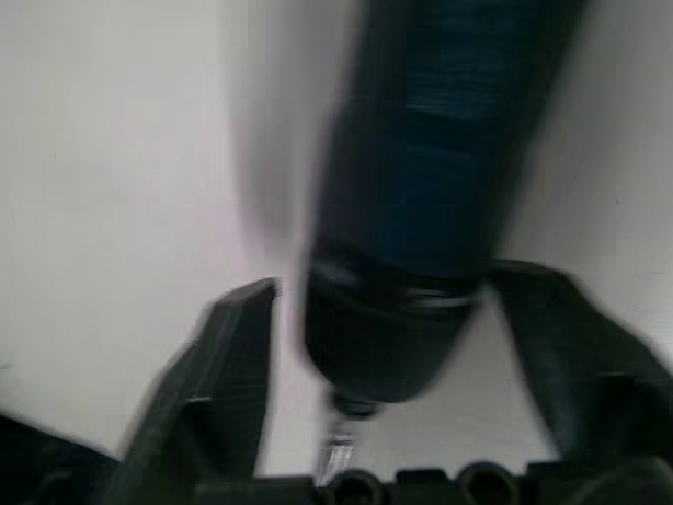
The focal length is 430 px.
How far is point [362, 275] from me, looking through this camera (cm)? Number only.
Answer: 9.2
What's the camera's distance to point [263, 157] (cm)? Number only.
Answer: 11.3
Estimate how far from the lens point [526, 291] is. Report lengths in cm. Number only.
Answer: 8.6
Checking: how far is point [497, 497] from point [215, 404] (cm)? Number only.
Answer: 4.3
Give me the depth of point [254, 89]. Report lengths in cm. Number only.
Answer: 10.7
